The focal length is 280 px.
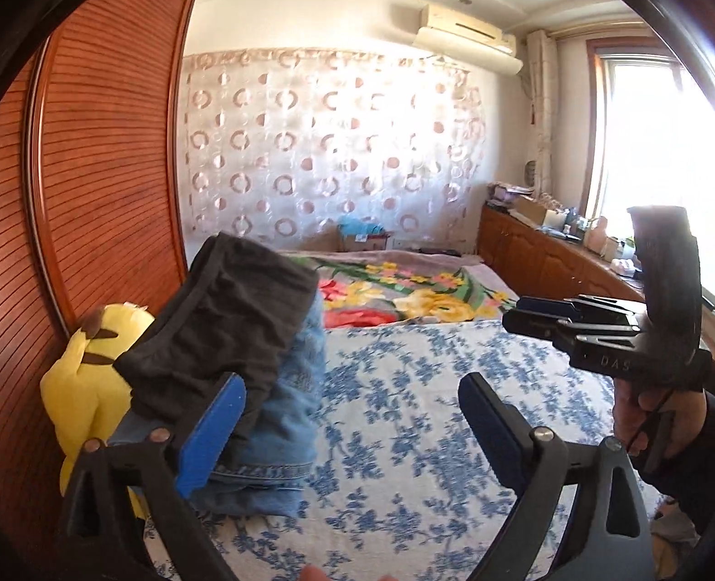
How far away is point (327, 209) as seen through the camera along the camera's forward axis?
1.979 metres

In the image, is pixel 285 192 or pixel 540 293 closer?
pixel 540 293

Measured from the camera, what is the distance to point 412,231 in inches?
83.91

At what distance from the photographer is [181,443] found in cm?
6.1

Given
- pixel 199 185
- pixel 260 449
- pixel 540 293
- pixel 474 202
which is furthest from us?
pixel 474 202

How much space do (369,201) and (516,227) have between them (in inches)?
43.30

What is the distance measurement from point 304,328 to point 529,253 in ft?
6.029

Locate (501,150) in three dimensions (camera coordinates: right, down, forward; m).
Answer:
(1.209, -1.179, 1.913)

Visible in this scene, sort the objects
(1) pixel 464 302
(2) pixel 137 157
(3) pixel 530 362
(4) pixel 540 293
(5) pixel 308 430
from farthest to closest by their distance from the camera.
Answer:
(4) pixel 540 293 > (1) pixel 464 302 > (2) pixel 137 157 > (3) pixel 530 362 > (5) pixel 308 430

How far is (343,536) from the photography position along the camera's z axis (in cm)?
16.9

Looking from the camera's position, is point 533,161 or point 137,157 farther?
point 533,161

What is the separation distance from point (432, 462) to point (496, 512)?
9.2cm

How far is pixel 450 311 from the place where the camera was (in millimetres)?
1045

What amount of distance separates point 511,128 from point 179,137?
2.620 m

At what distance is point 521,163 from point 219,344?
262.8cm

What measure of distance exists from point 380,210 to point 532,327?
6.494 feet

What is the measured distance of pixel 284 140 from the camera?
1692 mm

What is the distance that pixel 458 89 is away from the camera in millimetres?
1631

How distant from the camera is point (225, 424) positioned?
89 millimetres

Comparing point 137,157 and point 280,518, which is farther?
point 137,157

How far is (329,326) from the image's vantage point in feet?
2.945

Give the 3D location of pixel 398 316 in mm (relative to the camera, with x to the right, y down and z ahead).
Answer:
(147, 91, 988)

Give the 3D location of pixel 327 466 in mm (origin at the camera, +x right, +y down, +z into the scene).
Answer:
(-29, 172, 235)
